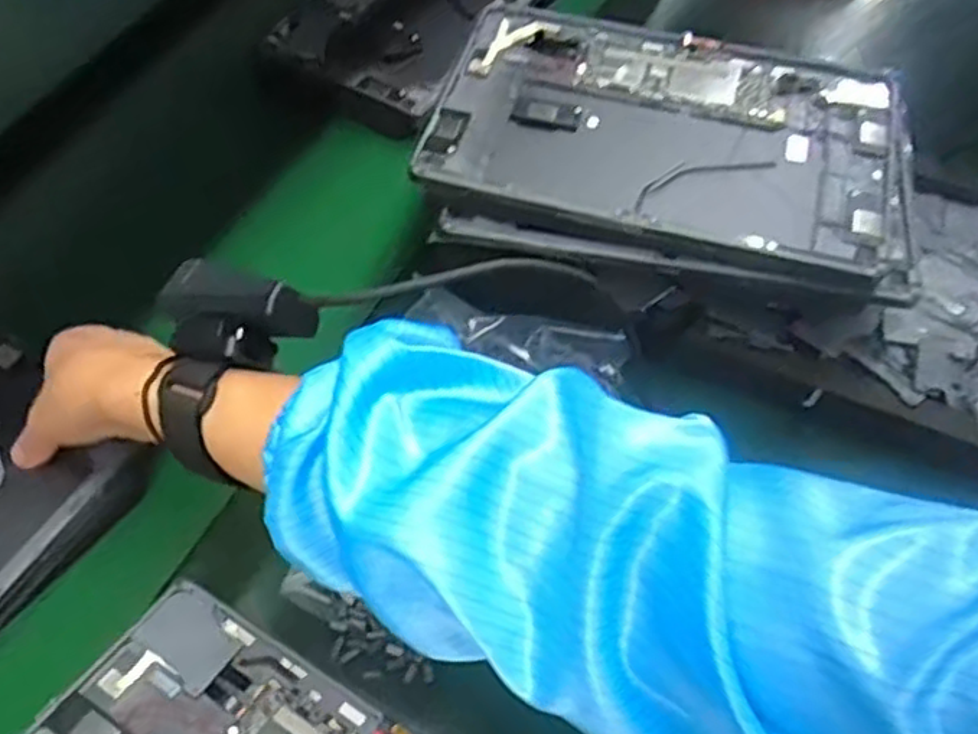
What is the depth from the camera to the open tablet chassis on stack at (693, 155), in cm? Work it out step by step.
Edge pixels: (427, 120), (912, 201)
True span parallel to the image plane ≈ 28.5 cm
Span in pixels = sqrt((912 - 427)^2 + (201 - 120)^2) = 492 px
Focal length ≈ 850 px
Distance from the camera = focal length * true span / span in pixels = 850 * 28.5 / 492 = 49.2 cm
